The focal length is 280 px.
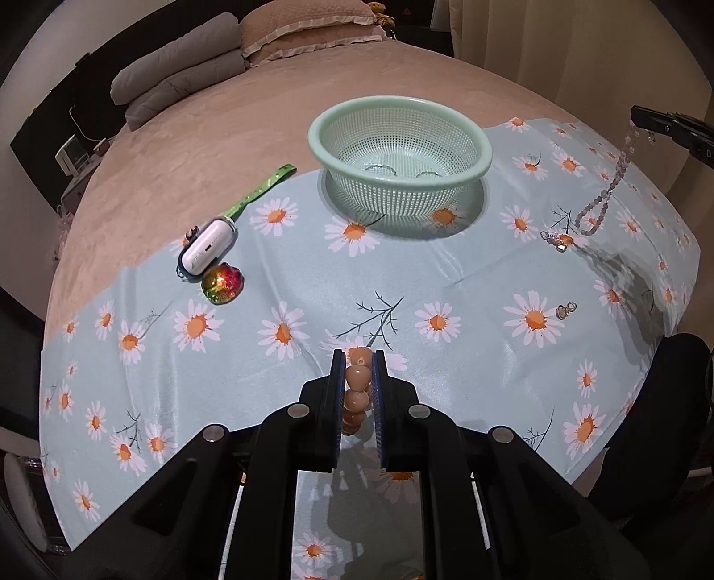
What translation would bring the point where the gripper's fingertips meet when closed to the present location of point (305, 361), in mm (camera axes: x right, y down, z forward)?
(-43, 26, 97)

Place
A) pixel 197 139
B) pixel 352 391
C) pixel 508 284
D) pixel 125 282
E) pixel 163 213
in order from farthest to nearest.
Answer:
pixel 197 139, pixel 163 213, pixel 125 282, pixel 508 284, pixel 352 391

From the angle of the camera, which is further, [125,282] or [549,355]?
[125,282]

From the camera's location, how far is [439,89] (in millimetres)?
509

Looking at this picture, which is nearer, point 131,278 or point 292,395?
point 292,395

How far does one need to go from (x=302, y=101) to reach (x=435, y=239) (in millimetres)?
482

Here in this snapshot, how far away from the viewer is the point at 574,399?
0.188m

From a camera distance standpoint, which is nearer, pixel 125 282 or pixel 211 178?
pixel 125 282

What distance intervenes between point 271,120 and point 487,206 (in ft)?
1.458

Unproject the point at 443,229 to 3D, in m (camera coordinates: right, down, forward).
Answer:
(0.097, -0.067, 0.290)

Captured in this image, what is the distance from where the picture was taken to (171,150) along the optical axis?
1.617 ft

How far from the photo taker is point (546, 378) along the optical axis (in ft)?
0.655

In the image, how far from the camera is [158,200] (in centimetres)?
38.5

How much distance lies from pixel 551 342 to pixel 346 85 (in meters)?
0.682

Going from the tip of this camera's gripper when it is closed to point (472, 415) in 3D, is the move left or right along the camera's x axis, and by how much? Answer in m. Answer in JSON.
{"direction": "right", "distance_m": 0.095}

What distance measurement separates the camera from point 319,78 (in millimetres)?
608

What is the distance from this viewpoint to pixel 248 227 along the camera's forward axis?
0.307 m

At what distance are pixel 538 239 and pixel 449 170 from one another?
15.2 centimetres

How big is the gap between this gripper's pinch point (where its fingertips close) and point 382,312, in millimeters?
119

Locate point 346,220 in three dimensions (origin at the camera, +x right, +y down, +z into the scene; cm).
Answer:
(-1.1, -7.8, 30.0)

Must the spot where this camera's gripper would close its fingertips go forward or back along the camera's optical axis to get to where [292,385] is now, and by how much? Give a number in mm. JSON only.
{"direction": "forward", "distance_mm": 87}

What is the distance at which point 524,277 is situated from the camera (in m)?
0.254

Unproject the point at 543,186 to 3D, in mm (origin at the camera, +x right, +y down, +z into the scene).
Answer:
(276, -153, 316)

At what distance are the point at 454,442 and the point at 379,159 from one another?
36.8cm

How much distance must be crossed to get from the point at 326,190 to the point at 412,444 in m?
0.311

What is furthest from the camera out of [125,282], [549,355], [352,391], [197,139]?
[197,139]

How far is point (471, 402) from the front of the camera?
0.199 m
